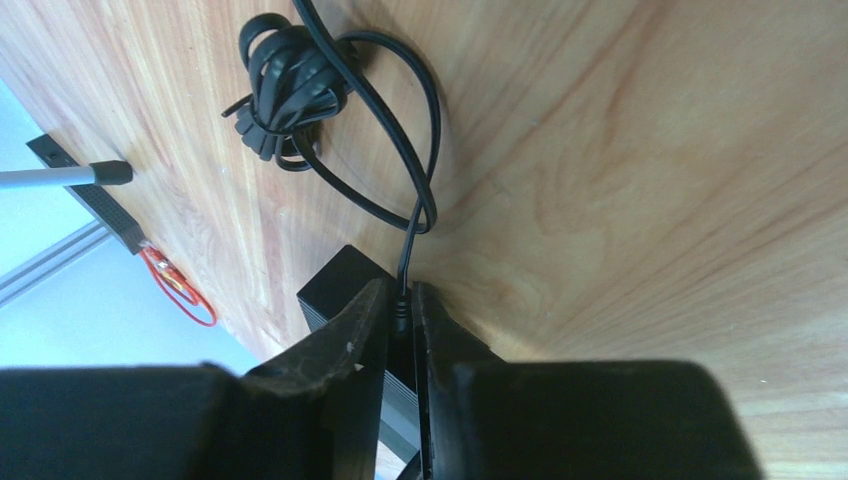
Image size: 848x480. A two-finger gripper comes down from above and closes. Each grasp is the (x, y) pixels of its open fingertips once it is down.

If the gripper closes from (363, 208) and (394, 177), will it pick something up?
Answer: Yes

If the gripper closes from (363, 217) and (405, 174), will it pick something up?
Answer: Yes

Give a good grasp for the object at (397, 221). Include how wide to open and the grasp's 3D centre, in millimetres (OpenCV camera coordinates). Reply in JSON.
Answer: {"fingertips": [[357, 216], [402, 162]], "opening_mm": 40, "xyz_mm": [-12, -13, 124]}

